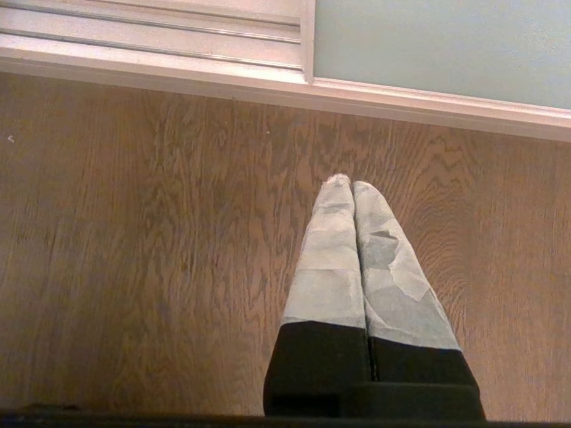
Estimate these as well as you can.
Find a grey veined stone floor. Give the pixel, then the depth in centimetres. I can't spot any grey veined stone floor.
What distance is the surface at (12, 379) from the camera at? about 62.2 cm
